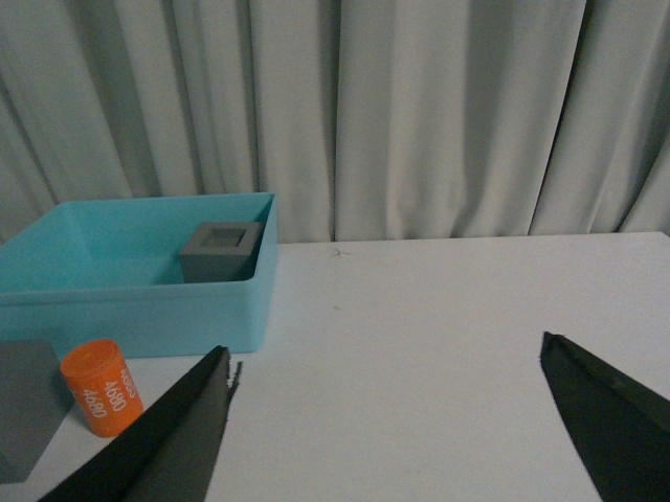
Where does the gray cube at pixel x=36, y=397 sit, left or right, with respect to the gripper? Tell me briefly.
The gray cube at pixel x=36, y=397? left.
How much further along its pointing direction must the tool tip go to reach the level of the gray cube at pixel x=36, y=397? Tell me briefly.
About 176 mm.
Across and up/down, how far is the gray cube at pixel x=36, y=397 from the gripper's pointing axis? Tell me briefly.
Shift 273 mm left and 221 mm down.
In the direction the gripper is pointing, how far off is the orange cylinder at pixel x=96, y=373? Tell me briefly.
That'd be 175 mm.
